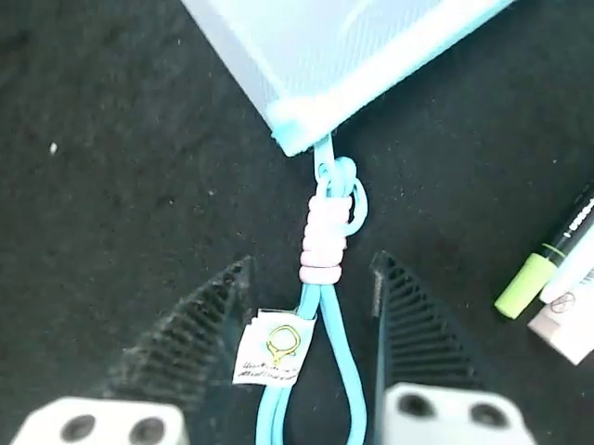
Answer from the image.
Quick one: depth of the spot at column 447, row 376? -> 86 millimeters
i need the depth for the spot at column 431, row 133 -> 162 millimeters
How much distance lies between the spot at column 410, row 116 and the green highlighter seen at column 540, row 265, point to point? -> 78 millimeters
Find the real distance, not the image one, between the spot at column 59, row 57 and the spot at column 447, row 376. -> 155 millimeters
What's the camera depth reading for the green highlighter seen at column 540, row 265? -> 165 millimeters
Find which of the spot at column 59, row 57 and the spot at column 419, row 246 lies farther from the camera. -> the spot at column 419, row 246
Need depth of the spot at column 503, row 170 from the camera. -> 166 millimeters
